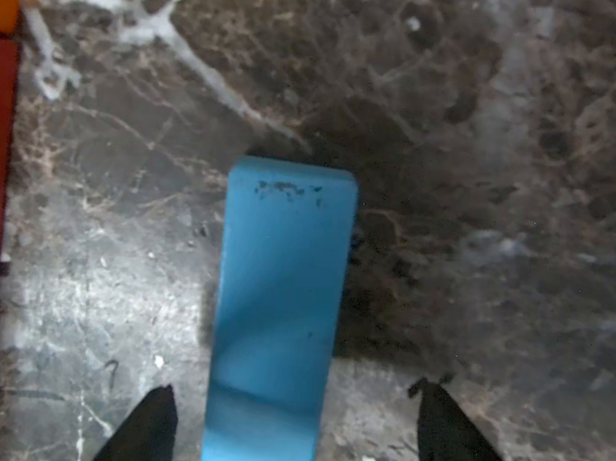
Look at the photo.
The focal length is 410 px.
Seen from the hand camera, aiming at the light blue block at (280, 306) calls for a shift up.
The arm's lateral step to align the jaws with the light blue block at (280, 306) is 3 mm left.
Ignoring sideways offset, the light blue block at (280, 306) is ahead of the fingertips along the gripper's axis by 8 mm.
